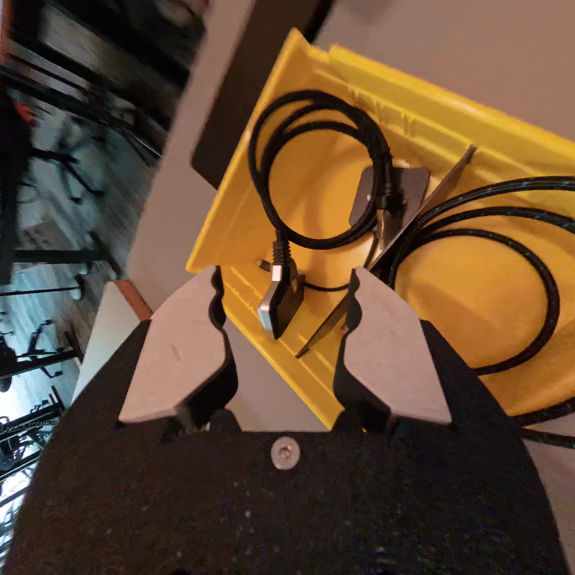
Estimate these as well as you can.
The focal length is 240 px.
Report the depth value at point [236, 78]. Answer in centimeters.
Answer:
Approximately 32 centimeters.
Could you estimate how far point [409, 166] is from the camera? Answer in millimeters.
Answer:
It's roughly 227 millimeters from the lens.
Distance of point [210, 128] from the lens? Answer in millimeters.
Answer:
It's about 350 millimeters away.
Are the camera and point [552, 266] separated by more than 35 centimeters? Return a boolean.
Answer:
false
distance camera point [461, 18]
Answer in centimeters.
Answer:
The camera is 20 centimeters from point [461, 18].
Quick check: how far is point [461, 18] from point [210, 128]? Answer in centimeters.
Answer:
Looks like 30 centimeters.
